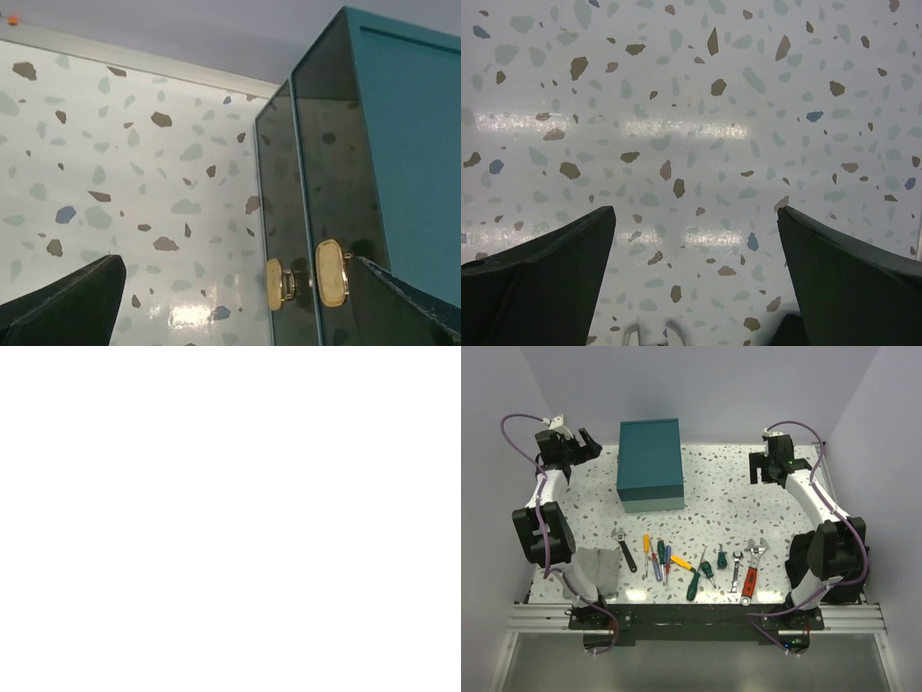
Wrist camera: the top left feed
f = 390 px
Query: How far from the brass knob near x=332, y=273 is the drawer near x=277, y=206?
Result: That's roughly 10.3 cm.
Query: In terms of distance to the camera, which is greater: the surface at x=168, y=237 or the brass knob near x=332, y=273?
Result: The surface at x=168, y=237 lies farther out.
Query: how far away is the drawer near x=277, y=206 from the camera in this shot
Result: Roughly 33.0 cm from the viewpoint.
